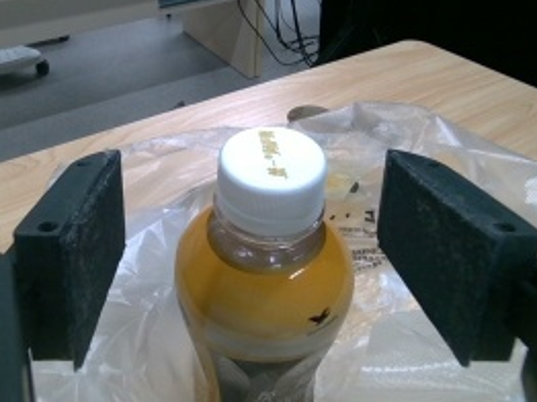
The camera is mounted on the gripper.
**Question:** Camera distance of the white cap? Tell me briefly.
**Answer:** I'd say 11.3 cm.

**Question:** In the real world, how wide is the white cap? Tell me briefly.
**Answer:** 2.8 cm, roughly.

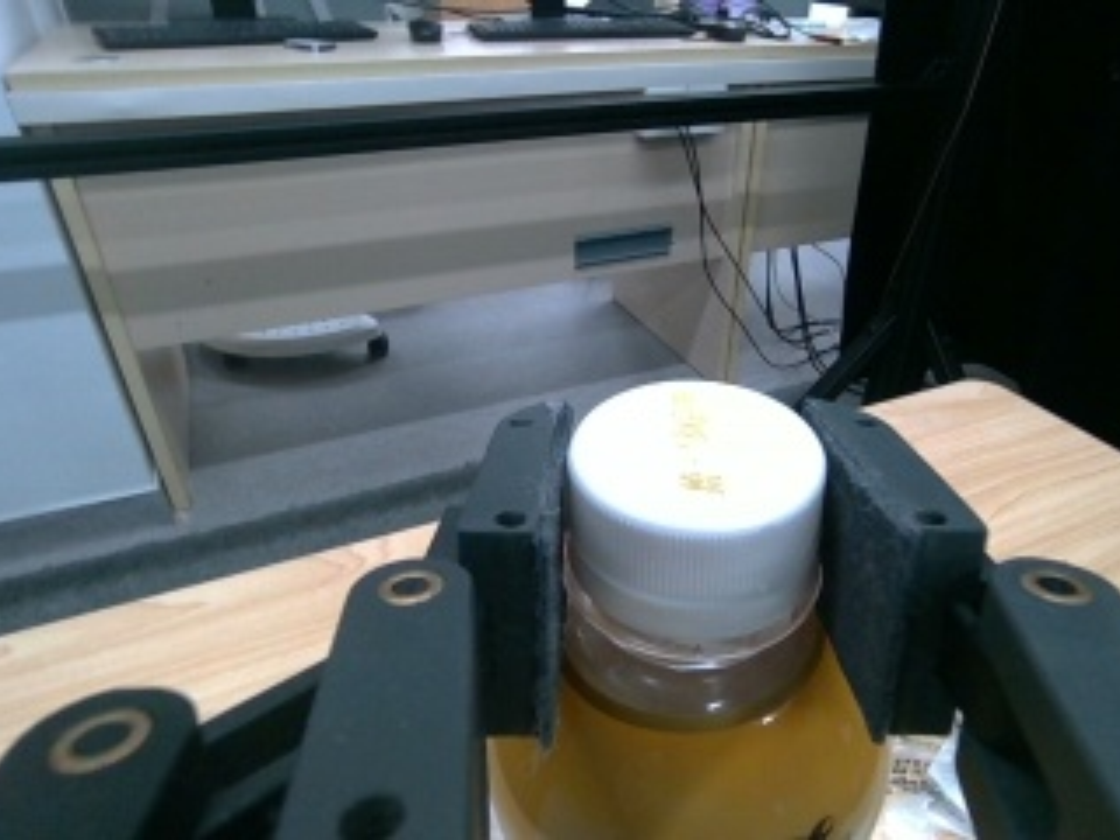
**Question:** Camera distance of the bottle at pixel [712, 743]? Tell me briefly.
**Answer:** I'd say 7.8 cm.

